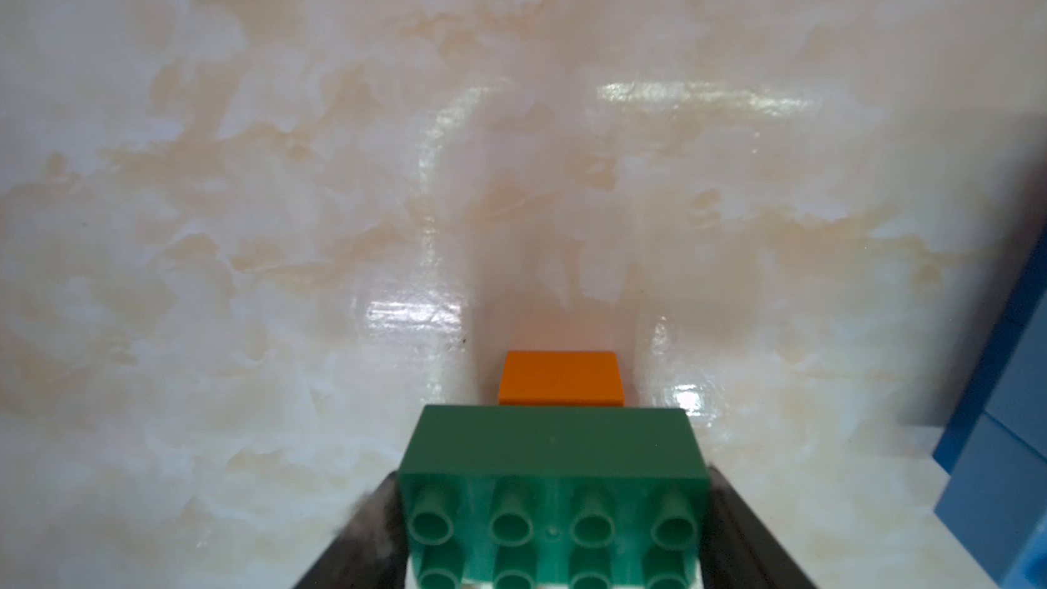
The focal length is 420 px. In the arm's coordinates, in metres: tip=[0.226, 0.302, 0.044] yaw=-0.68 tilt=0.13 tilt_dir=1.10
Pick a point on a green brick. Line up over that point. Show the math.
Green brick: at (501, 470)
Where the gripper would land: (547, 499)
Offset right in the image ≈ -0.009 m
Offset up in the image ≈ 0.017 m
Image right, in the arm's axes = (cos(yaw), sin(yaw)) = (cos(-0.68), sin(-0.68)) = (0.778, -0.629)
Image up, in the arm's axes = (-sin(yaw), cos(yaw)) = (0.629, 0.778)
Move = offset right × image right + offset up × image up = -0.009 × (0.778, -0.629) + 0.017 × (0.629, 0.778) = (0.004, 0.019) m
Goal = tip + move = (0.226, 0.302) + (0.004, 0.019) = (0.230, 0.321) m
Length of the move = √(0.004² + 0.019²) = 0.019 m
Lined up to begin with (within 0.02 m)? 0.019 < 0.02, so yes
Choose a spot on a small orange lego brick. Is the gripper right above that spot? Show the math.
Small orange lego brick: at (575, 380)
Where the gripper would land: (547, 499)
Offset right in the image ≈ 0.006 m
Offset up in the image ≈ 0.014 m
Image right, in the arm's axes = (cos(yaw), sin(yaw)) = (cos(-0.68), sin(-0.68)) = (0.778, -0.629)
Image up, in the arm's axes = (-sin(yaw), cos(yaw)) = (0.629, 0.778)
Move = offset right × image right + offset up × image up = 0.006 × (0.778, -0.629) + 0.014 × (0.629, 0.778) = (0.013, 0.007) m
Goal = tip + move = (0.226, 0.302) + (0.013, 0.007) = (0.239, 0.309) m
Length of the move = √(0.013² + 0.007²) = 0.015 m
Lined up (within 0.02 m)? 0.015 < 0.02, so yes
